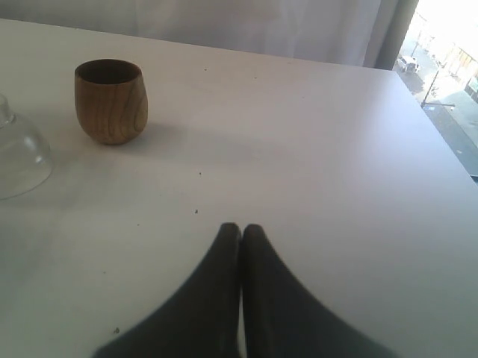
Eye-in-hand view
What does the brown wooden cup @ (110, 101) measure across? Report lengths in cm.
7.3cm.
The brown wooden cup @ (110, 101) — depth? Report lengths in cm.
37.4cm.
